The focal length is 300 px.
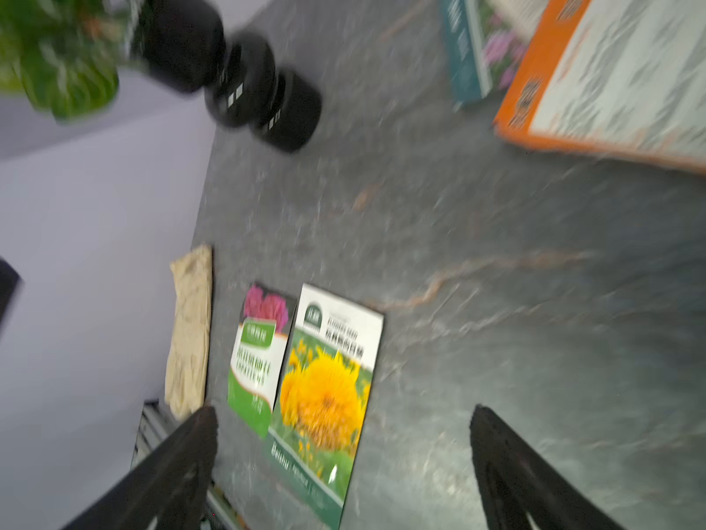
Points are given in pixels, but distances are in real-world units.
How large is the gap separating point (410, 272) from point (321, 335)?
0.367ft

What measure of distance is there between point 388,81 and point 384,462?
1.066 feet

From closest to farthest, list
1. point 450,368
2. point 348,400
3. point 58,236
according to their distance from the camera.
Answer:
1. point 450,368
2. point 348,400
3. point 58,236

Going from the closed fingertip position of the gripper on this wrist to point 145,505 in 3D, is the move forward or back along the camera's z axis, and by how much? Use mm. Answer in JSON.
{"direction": "back", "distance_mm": 31}

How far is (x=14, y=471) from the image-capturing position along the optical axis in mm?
453

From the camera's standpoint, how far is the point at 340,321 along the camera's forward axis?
0.28 meters

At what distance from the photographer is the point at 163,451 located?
7.4 centimetres

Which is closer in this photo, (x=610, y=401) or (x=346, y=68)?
(x=610, y=401)

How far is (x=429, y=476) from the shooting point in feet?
0.69

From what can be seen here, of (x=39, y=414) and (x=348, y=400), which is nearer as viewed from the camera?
(x=348, y=400)

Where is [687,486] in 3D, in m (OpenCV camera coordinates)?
(0.149, 0.092, 0.142)

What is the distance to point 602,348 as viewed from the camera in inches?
6.57

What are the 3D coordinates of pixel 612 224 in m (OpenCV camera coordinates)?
(0.145, -0.021, 0.173)

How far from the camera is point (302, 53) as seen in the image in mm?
419

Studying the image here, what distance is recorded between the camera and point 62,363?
1.573 feet

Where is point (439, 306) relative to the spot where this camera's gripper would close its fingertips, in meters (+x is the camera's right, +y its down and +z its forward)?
(0.068, -0.020, 0.132)

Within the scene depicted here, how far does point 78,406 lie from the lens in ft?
1.64

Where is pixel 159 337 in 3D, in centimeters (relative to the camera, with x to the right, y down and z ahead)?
(-38.8, 13.5, 57.8)

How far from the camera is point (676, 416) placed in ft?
0.48

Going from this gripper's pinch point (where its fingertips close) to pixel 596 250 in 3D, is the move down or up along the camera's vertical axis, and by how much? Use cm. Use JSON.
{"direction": "up", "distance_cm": 5.6}

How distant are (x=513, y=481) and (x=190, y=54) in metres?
0.34

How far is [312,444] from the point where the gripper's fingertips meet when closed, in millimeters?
217

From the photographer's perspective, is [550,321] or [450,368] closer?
[550,321]

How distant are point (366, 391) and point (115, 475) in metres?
0.62

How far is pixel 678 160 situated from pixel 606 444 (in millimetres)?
141

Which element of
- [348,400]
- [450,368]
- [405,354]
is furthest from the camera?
[348,400]

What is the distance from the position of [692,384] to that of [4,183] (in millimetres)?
741
